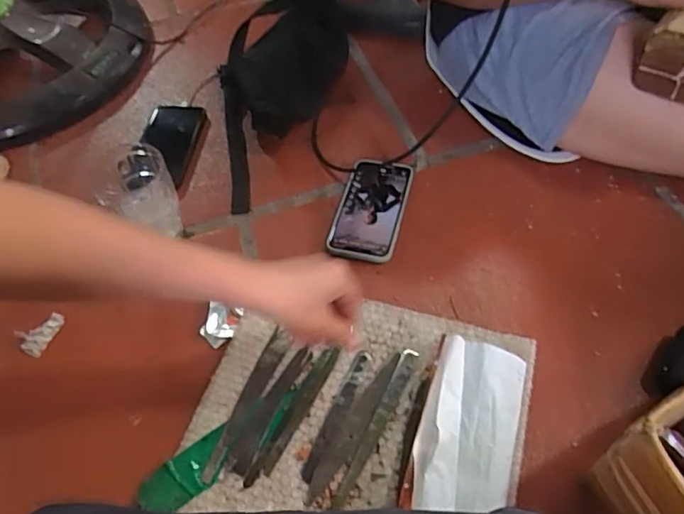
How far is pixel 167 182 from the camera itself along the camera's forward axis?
62.0 cm

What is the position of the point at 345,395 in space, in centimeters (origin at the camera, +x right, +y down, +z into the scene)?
(0.4, 13.6, 53.6)

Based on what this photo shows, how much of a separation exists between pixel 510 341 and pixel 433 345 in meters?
0.078

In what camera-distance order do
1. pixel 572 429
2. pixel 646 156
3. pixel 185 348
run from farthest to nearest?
pixel 646 156
pixel 185 348
pixel 572 429

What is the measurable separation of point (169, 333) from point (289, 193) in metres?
0.235

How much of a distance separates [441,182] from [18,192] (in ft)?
1.610

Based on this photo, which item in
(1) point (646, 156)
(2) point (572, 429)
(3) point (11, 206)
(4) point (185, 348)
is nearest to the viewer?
(3) point (11, 206)

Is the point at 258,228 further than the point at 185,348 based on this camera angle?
Yes

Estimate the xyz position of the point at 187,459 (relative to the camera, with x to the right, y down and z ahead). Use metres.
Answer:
(-0.144, 0.189, 0.507)

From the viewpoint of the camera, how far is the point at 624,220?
0.639m

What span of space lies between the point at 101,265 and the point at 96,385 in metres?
0.253

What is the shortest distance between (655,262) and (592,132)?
16.6 centimetres

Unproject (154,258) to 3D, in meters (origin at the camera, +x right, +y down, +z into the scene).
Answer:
(-0.127, 0.001, 0.368)

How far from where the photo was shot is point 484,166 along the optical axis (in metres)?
0.711

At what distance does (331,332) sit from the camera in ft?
1.482

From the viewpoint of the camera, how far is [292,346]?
0.572 metres

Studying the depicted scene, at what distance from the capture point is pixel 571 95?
2.030 ft

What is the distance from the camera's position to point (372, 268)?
627mm

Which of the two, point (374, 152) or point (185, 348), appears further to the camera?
point (374, 152)

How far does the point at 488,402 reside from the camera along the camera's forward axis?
505mm

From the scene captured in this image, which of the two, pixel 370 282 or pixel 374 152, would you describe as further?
pixel 374 152

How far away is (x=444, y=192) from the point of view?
68.2cm

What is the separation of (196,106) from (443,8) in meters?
0.376
